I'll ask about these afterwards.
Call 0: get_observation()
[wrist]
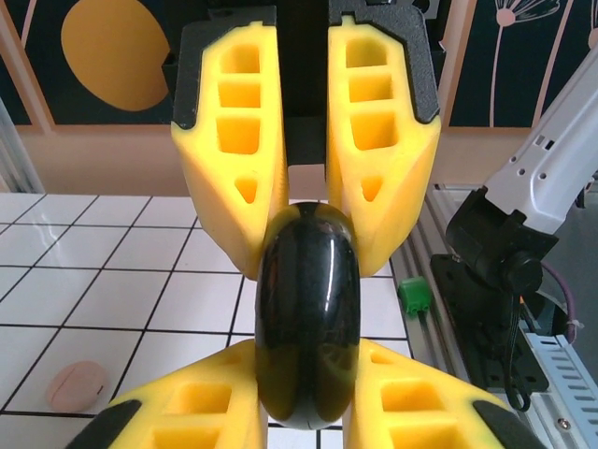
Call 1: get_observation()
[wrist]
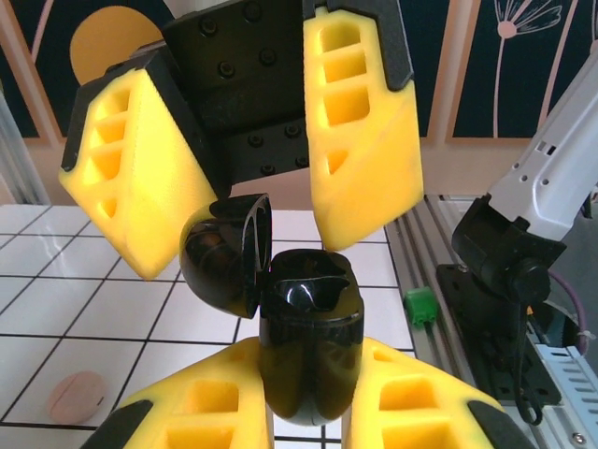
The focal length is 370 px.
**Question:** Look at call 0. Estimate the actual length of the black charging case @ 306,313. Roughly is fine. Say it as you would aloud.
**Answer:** Four centimetres

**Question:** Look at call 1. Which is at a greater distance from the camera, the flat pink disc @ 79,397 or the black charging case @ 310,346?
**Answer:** The flat pink disc

